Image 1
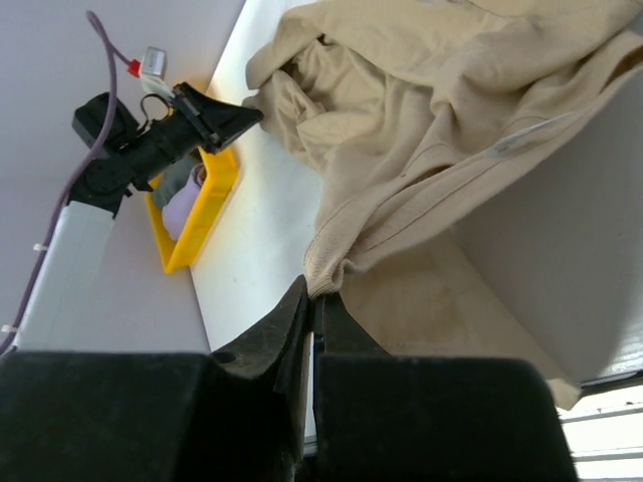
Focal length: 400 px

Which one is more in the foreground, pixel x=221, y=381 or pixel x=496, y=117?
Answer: Closer: pixel x=221, y=381
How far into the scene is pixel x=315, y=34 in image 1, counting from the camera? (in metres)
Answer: Approximately 0.489 m.
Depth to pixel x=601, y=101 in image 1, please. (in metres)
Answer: Roughly 0.260 m.
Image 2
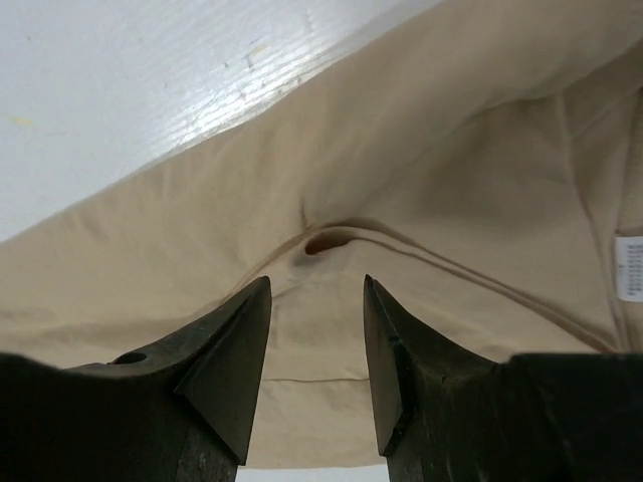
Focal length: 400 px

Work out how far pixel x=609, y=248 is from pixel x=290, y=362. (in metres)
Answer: Around 0.170 m, point to point.
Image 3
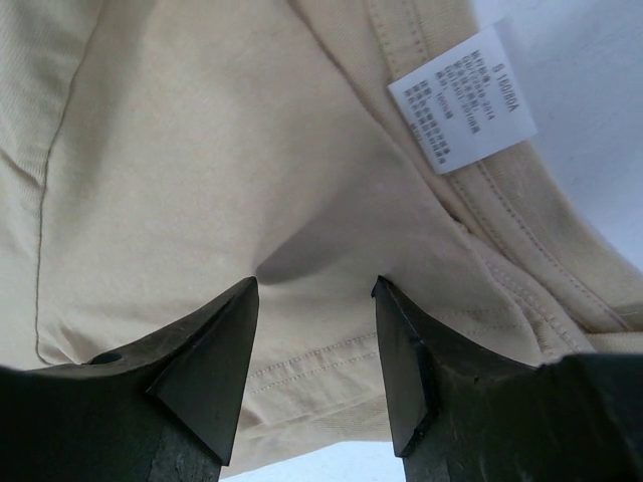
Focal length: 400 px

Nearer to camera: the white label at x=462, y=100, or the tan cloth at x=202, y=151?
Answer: The white label is the nearer one.
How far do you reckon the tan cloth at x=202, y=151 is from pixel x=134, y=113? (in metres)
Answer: They're about 0.028 m apart.
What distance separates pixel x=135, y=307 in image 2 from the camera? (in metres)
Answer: Looks like 0.248 m.
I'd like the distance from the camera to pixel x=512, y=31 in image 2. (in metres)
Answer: 0.108 m, roughly.
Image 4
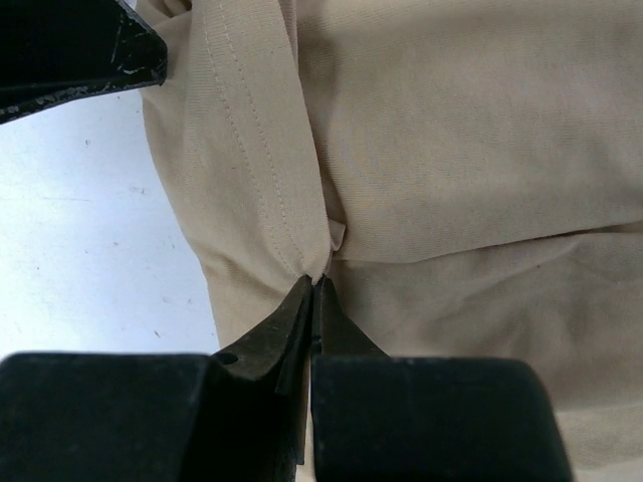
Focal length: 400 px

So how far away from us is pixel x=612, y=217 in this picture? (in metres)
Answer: It's about 0.113 m away.
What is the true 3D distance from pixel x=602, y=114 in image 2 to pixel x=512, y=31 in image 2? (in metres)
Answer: approx 0.060 m
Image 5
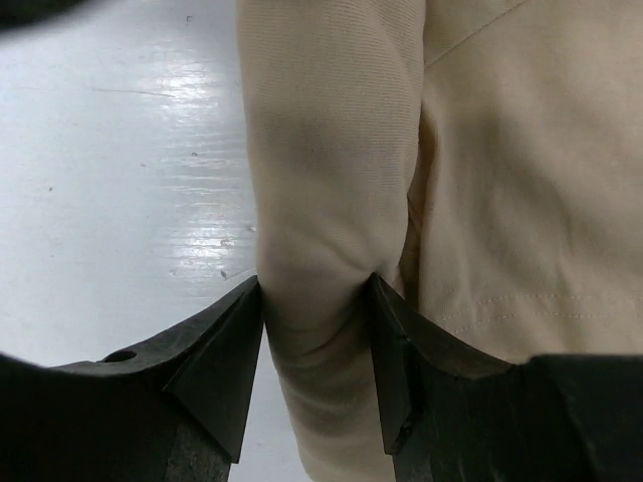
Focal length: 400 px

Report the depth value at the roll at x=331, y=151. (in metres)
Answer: The camera is 0.118 m from the roll at x=331, y=151.
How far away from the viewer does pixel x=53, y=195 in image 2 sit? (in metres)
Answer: Estimated at 0.228 m.
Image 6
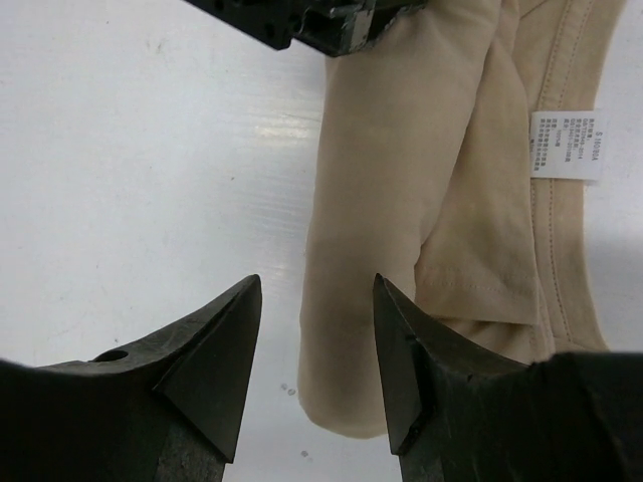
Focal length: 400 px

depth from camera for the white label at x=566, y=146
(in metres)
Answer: The white label at x=566, y=146 sits about 0.188 m away.
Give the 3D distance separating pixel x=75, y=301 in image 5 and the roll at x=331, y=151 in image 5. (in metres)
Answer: Roughly 0.139 m in a straight line.
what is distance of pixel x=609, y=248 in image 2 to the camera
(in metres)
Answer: Roughly 0.160 m from the viewpoint.
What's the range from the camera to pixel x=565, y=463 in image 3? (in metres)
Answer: Around 0.035 m.
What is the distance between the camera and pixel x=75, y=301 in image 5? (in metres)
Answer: Maybe 0.176 m.
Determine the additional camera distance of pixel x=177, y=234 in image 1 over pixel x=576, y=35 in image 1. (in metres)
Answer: The gap is 0.644 m.
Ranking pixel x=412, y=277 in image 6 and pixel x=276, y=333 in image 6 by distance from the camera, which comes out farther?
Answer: That would be pixel x=276, y=333 in image 6.
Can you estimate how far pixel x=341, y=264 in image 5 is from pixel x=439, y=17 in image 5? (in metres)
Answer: I'd say 0.087 m.
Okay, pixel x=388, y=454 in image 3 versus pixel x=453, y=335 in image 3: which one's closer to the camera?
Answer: pixel x=453, y=335 in image 3
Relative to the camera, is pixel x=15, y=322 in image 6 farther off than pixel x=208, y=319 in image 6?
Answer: yes
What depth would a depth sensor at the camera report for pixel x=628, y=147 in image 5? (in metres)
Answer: Somewhere near 0.134 m.
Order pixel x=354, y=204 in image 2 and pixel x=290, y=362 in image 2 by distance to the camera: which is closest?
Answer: Pixel x=354, y=204 in image 2, it seems.
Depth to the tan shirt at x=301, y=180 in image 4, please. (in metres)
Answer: I'd estimate 0.132 m.
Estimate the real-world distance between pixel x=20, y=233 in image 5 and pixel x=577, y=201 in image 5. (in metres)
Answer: Somewhere around 0.224 m.
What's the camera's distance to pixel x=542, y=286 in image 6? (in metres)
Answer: That's 0.196 m.
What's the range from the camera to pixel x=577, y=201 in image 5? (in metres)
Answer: Close to 0.139 m.
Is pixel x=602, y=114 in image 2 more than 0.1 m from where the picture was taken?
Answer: yes
